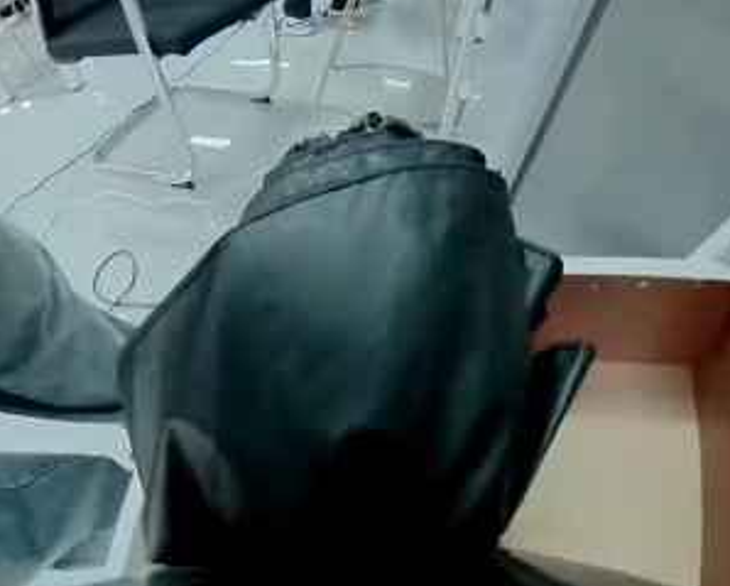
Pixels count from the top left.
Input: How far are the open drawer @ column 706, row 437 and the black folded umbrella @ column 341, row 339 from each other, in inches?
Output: 9.6
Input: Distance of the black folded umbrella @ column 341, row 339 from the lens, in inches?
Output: 2.9
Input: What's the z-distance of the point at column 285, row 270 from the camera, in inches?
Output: 3.0
